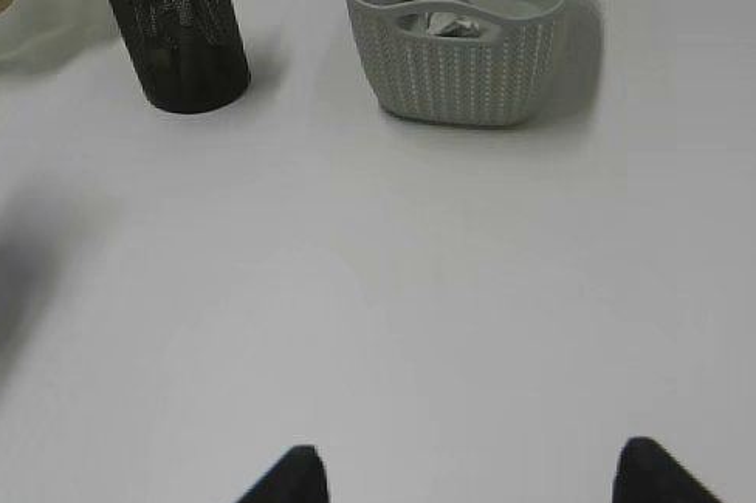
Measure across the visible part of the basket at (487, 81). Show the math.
Real size ≈ 13.0 cm
Opposite edges: (363, 63), (558, 63)
Size in the image = 558 − 363 = 195 px
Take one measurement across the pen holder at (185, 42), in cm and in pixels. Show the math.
Real size ≈ 7.3 cm
Opposite edges: (133, 62), (238, 35)
Size in the image = √((238 − 133)² + (62 − 35)²) = 108 px
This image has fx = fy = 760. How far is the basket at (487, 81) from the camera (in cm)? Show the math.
Distance from the camera = focal length × real size / size in the image = 760 × 13.0 / 195 = 50.7 cm
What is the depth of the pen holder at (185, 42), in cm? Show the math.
Distance from the camera = focal length × real size / size in the image = 760 × 7.3 / 108 = 51.4 cm
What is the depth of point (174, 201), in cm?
48.4
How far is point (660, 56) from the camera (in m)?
0.586
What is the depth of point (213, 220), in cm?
47.3
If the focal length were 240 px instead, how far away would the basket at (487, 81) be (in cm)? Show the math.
Distance from the camera = focal length × real size / size in the image = 240 × 13.0 / 195 = 16.0 cm
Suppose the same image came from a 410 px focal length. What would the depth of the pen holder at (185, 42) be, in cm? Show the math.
Distance from the camera = focal length × real size / size in the image = 410 × 7.3 / 108 = 27.7 cm
